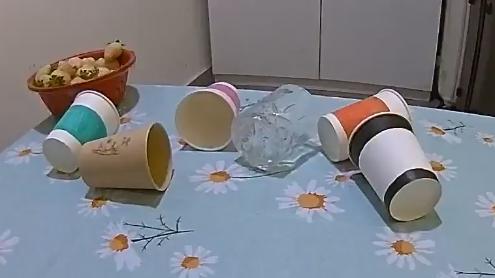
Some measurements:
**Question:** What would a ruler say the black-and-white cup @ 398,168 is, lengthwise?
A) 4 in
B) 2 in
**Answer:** A

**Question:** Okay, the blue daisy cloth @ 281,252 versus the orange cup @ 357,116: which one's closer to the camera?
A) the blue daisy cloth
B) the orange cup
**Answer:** A

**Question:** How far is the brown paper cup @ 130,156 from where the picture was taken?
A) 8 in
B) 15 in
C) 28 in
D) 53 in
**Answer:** B

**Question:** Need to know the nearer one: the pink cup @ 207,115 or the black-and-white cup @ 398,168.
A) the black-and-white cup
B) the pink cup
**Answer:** A

